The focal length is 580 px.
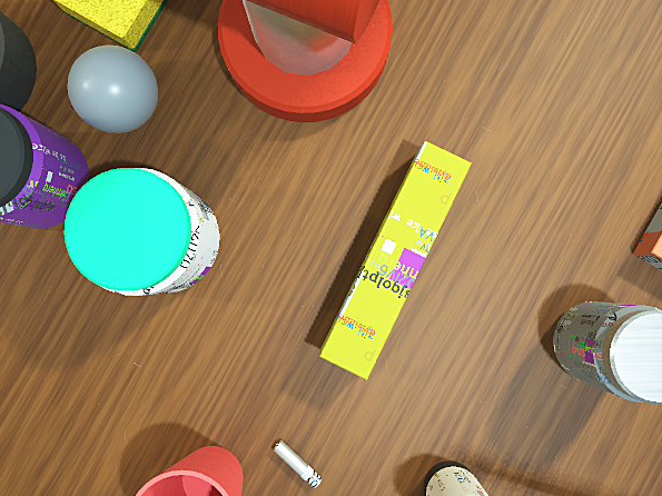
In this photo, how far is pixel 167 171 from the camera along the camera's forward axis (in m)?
0.480

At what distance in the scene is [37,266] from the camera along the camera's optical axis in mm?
475

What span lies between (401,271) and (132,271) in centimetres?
18.8

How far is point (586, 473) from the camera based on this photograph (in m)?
0.466

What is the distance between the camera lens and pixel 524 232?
0.477 m

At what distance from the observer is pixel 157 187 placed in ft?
1.243

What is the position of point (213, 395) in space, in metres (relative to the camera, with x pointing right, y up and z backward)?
(-0.096, -0.120, -0.469)

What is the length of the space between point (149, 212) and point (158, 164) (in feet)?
0.378

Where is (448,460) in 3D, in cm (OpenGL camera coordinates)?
(9.4, -17.1, -46.6)

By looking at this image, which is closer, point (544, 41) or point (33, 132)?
point (33, 132)

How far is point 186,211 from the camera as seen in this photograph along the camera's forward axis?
15.08 inches

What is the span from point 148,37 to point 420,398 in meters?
0.376

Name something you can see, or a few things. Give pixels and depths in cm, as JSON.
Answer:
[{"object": "jar", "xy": [630, 350], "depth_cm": 37.6}, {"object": "ball", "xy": [112, 89], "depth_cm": 41.9}]

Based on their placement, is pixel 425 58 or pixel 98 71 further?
pixel 425 58

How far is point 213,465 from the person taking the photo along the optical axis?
0.405m

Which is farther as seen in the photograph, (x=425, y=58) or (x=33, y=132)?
(x=425, y=58)

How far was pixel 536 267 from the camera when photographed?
47.5 cm

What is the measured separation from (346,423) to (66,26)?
406mm
